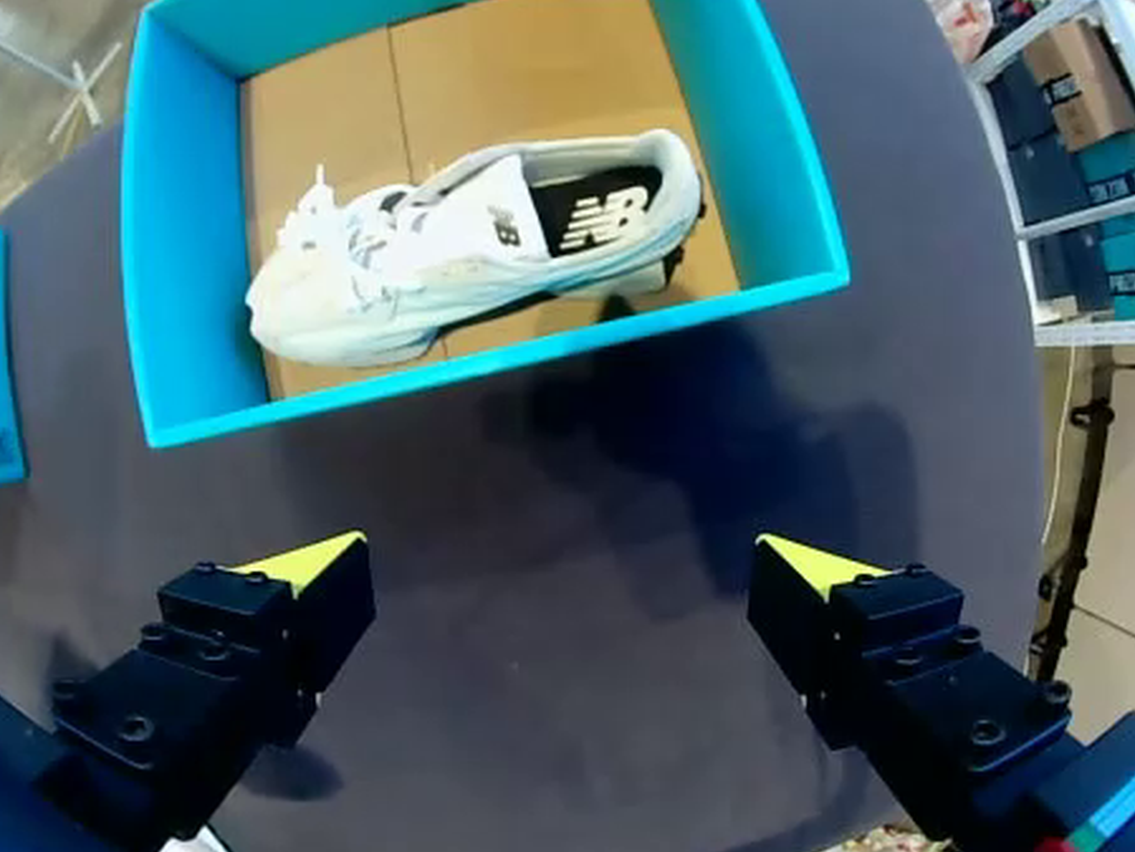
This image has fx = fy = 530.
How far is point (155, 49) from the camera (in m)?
0.24
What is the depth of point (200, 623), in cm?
6.1
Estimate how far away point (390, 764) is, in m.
0.36
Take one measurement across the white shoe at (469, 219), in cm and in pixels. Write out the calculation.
Real size: about 8.8 cm
Opposite edges: (459, 156), (486, 318)
Size in pixels = sqrt((486 - 459)^2 + (318 - 156)^2) = 164 px
